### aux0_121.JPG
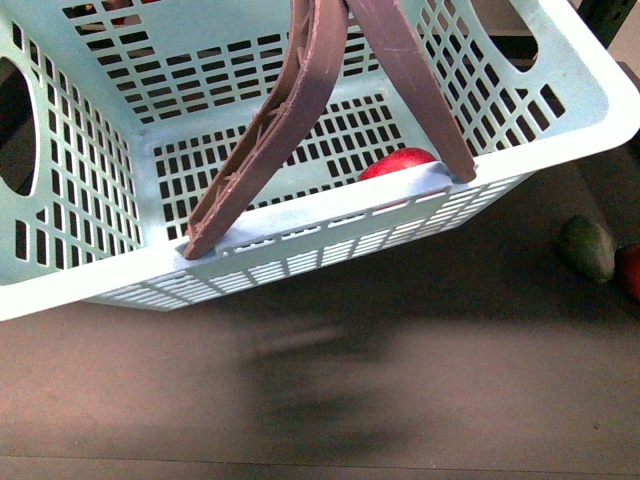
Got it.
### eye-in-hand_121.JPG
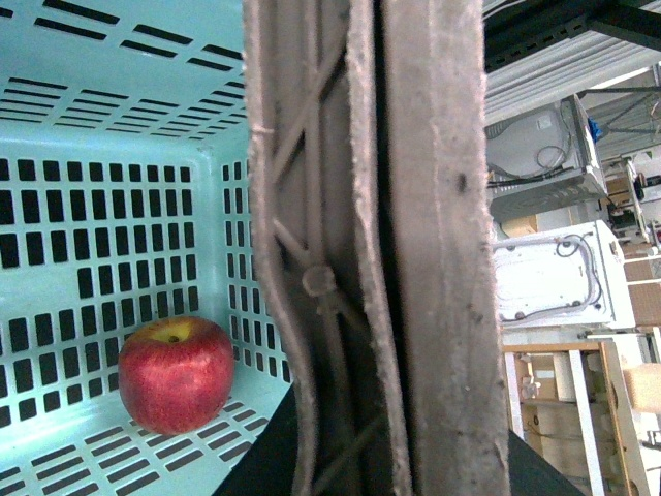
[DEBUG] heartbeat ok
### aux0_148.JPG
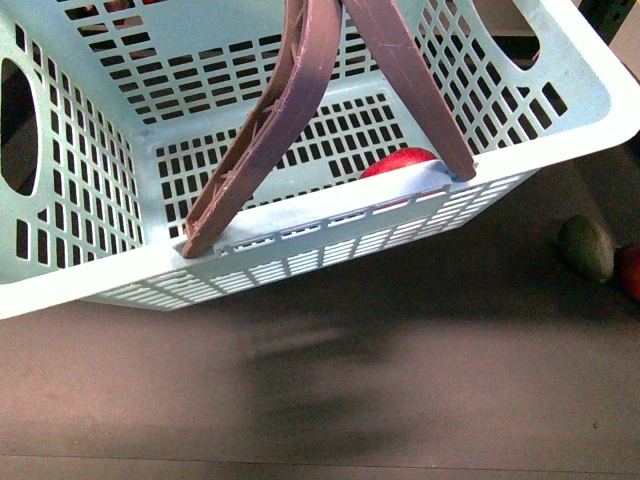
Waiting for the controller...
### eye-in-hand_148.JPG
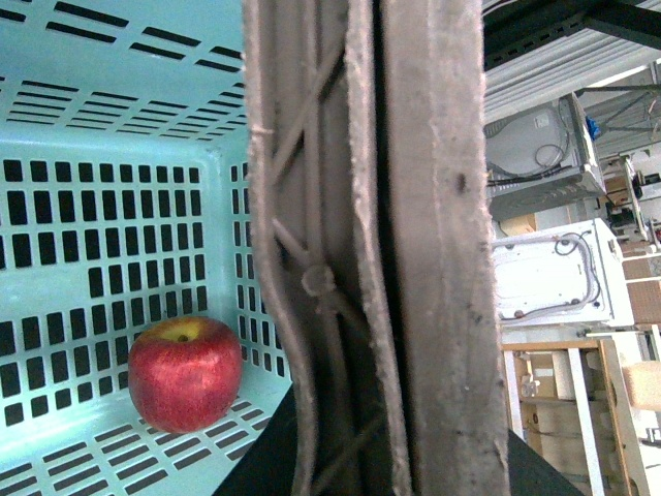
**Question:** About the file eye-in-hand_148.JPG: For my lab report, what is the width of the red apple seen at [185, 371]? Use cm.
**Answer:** 7.5 cm

